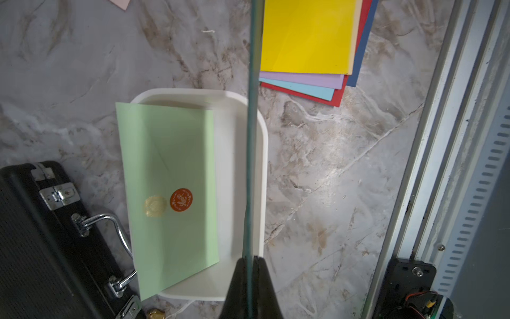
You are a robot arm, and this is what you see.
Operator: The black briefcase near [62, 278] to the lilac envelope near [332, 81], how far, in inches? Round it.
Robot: Around 17 in, point to point.
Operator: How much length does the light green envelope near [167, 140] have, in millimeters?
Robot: I make the light green envelope near [167, 140] about 210 mm.
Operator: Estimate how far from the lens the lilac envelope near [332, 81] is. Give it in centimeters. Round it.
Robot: About 23 cm from the camera.
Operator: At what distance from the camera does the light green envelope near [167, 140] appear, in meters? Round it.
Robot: 0.21 m, roughly.
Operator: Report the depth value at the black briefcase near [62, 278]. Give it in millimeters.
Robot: Close to 228 mm.
